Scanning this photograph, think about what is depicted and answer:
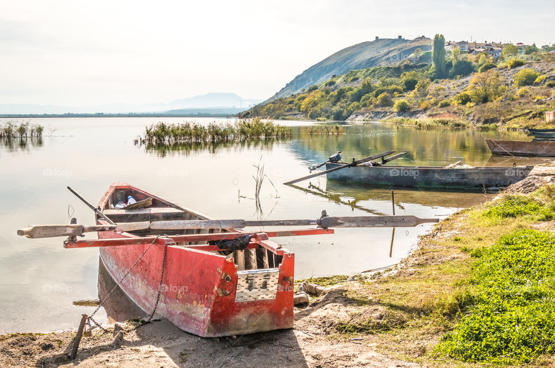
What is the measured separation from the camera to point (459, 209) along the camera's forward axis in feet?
50.5

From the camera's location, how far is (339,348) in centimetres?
552

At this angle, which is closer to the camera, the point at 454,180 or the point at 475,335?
the point at 475,335

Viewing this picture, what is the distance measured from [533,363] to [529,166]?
16.0 m

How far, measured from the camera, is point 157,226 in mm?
7145

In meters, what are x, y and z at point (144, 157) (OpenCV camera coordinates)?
(-10.15, -2.06, 34.16)

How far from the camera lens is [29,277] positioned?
9.84 meters

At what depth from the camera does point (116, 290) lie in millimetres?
9164

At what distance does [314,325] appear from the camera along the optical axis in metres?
6.39

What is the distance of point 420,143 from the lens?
44.8m

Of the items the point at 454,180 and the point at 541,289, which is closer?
the point at 541,289

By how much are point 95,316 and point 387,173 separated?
14870 millimetres

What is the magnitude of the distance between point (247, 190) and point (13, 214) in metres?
9.29

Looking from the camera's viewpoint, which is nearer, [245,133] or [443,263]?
[443,263]

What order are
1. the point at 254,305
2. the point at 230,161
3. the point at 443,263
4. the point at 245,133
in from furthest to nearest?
the point at 245,133 > the point at 230,161 > the point at 443,263 > the point at 254,305

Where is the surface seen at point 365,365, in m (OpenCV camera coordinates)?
(0.98, 2.03, 5.00)

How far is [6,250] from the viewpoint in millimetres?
11711

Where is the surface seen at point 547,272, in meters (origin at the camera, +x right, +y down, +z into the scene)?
(3.74, 1.23, 6.18)

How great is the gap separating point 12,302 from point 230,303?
5218 mm

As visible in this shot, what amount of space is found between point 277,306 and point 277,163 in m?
24.2

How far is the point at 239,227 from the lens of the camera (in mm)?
7242

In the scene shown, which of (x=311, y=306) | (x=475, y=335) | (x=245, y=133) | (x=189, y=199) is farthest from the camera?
(x=245, y=133)

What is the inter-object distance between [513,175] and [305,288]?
1357cm
